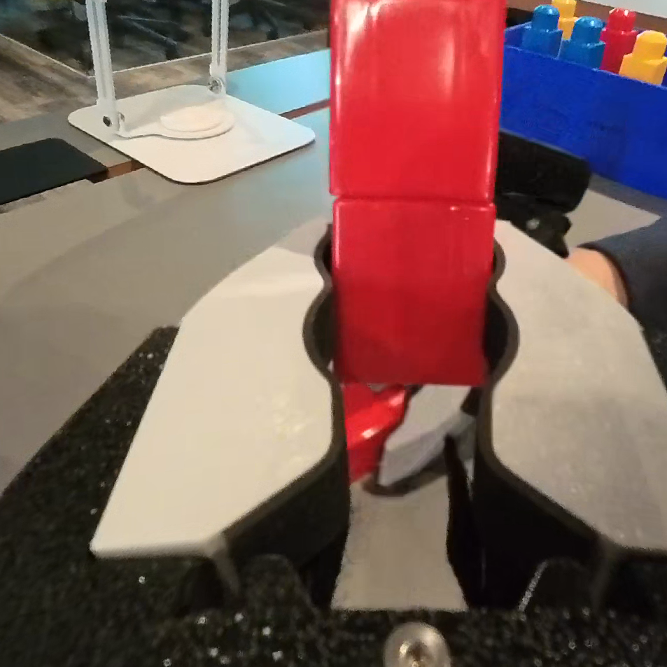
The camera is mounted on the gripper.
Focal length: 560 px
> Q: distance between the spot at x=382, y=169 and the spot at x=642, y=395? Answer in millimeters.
58
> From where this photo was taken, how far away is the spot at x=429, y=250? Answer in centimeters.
10.5
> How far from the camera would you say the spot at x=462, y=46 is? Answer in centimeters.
9.3
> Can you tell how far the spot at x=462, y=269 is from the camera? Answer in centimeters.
10.5
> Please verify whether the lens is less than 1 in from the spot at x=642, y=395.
No.
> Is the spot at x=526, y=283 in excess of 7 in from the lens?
No.
